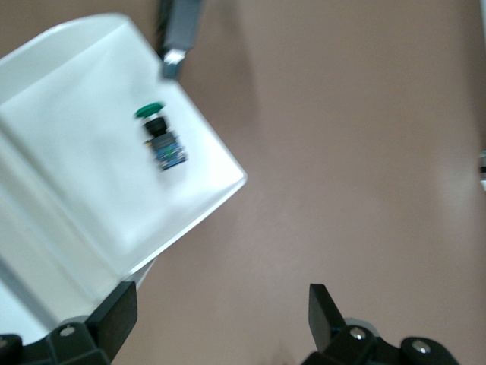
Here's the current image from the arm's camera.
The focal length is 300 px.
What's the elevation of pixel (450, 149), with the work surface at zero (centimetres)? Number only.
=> 0.0
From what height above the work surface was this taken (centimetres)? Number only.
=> 46.4
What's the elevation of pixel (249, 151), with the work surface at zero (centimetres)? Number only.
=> 0.0
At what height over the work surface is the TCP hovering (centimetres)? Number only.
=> 30.1
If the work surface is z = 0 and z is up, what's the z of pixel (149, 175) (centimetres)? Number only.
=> 6.4
